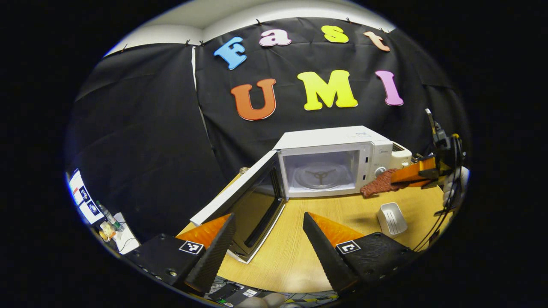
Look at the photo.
Is the spot at 363,196 or the spot at 297,107 the nearer one?

spot at 363,196

For this image, is the camera closer to the spot at 329,186 or not, when compared with the spot at 189,66? Yes or no?

Yes.

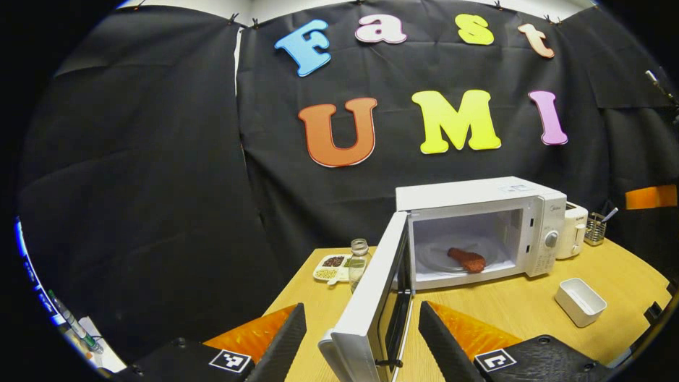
Is the spot at 434,52 or the spot at 432,255 the nearer one?

spot at 432,255

For this image, is the camera closer to the spot at 184,246 or not, when compared with the spot at 343,174? Yes or no?

Yes.

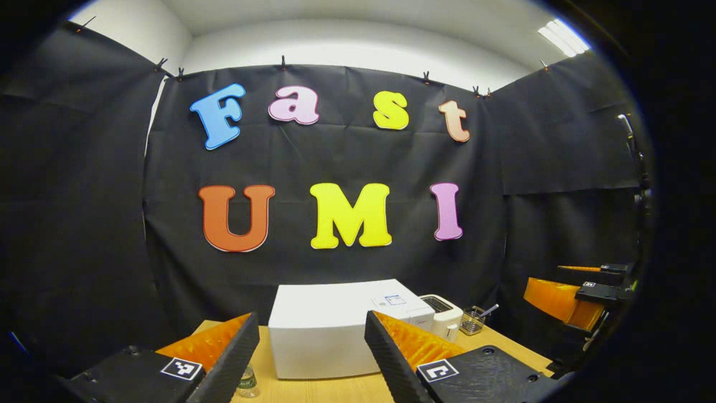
Is the spot at 344,330 or the spot at 219,116 the nearer one?

spot at 344,330

For this image, is the camera closer to the spot at 285,383 or not, when compared with the spot at 244,71? Yes or no?

Yes.

